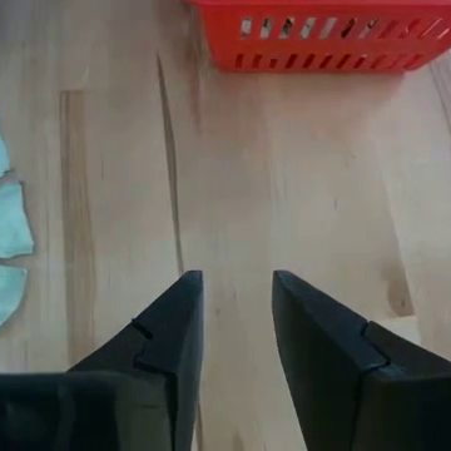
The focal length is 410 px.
Please report the distance between the fingertips and the red basket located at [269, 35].
9.2 cm
